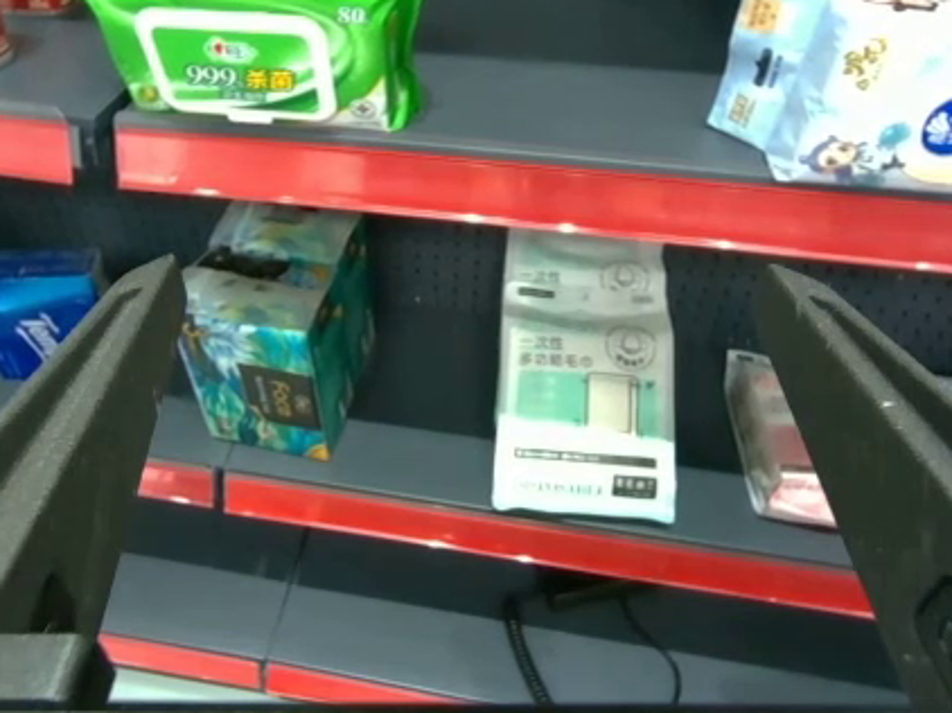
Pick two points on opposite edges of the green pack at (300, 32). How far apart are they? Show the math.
Actual size ~ 18.3 cm
Opposite edges: (101, 29), (410, 34)
Size in pixels = sqrt((410 - 101)**2 + (34 - 29)**2) = 309 px
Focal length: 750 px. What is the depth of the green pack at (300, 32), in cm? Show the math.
Depth = focal length * actual size / size in pixels = 750 * 18.3 / 309 = 44.4 cm
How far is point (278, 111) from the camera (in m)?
0.47
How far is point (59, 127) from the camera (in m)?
0.48
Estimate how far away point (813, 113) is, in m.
0.41
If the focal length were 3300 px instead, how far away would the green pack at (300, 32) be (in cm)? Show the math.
Depth = focal length * actual size / size in pixels = 3300 * 18.3 / 309 = 195.4 cm
